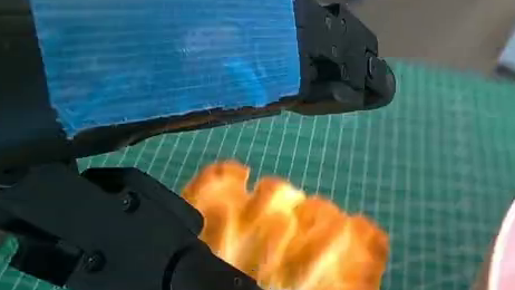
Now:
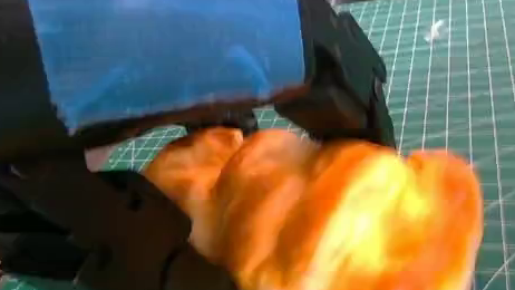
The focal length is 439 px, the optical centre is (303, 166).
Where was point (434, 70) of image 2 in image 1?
[342, 148]
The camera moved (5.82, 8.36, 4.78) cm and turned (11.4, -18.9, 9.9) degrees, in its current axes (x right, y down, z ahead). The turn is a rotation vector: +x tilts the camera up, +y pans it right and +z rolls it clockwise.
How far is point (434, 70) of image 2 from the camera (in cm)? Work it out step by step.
In image 1: (342, 148)
Lens distortion: small
With the camera's turn undone = (342, 148) rotated by (-11.4, 18.9, -9.9) degrees = (503, 218)
Parallax in y = 218 - 70 = 148 px
Pixels from centre = 218 - 166 = 52 px
Depth = (focal length × move down - pixels from centre × move ahead) / parallax = (439 × 8.36 - 52 × 4.78) / 148 = (3670.04 - 248.56) / 148 = 3421.48 / 148 = 23.1 cm
